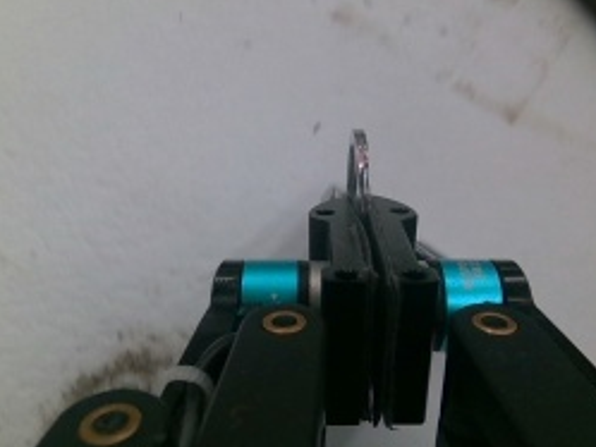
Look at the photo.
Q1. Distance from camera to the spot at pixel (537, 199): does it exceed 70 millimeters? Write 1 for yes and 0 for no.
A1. 1

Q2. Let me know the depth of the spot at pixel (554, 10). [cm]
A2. It's roughly 21.5 centimeters from the lens.

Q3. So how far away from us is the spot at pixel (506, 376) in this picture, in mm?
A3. Looks like 62 millimeters.

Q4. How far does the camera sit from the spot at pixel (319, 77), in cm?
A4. The spot at pixel (319, 77) sits about 16.9 centimeters away.

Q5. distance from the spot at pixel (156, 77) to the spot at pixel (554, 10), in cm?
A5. They're about 16.6 centimeters apart.

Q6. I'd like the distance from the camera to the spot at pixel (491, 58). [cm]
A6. 18.9 centimeters or so.

